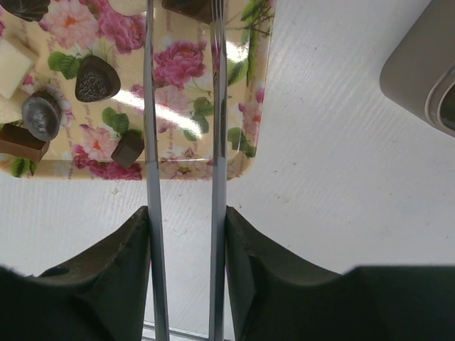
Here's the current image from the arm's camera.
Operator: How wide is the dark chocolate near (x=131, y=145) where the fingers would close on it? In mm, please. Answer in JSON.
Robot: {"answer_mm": 18}
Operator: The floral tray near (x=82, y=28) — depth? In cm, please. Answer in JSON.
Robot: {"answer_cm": 20.2}
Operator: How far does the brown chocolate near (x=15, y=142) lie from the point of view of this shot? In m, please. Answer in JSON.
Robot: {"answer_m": 0.229}
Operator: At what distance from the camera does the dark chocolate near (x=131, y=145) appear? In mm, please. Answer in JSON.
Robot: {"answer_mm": 232}
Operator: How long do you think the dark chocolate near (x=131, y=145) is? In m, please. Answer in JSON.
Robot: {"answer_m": 0.026}
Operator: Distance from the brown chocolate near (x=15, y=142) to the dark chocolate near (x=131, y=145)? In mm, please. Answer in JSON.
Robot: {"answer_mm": 86}
